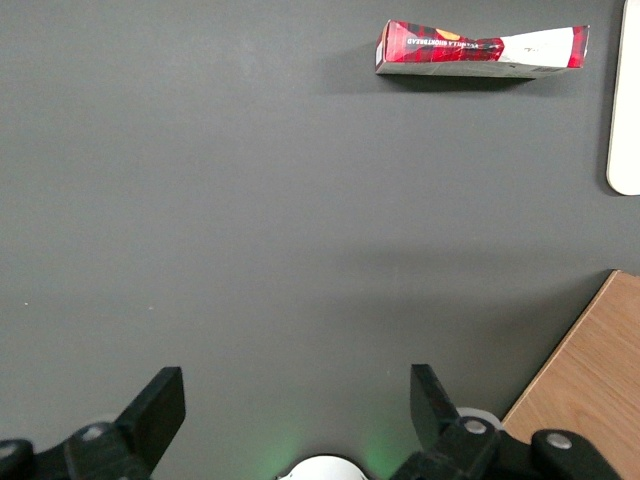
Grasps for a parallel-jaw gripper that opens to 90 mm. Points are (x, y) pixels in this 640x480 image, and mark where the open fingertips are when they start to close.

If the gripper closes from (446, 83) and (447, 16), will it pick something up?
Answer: Yes

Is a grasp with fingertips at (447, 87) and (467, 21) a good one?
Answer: Yes

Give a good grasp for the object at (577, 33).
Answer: [[469, 77], [475, 31]]

